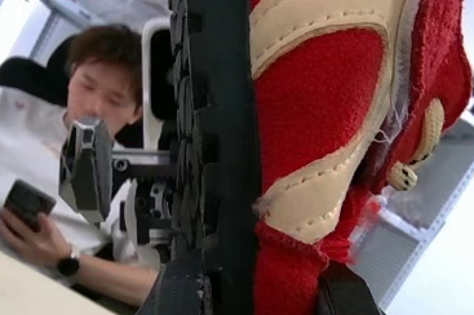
Distance of the phone from the lens?
Answer:
88.0 cm.
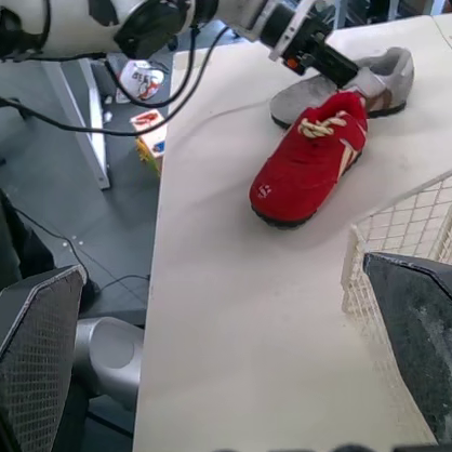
Distance of the red shoe @ <322, 144> from the lens?
Answer:
40.4 cm.
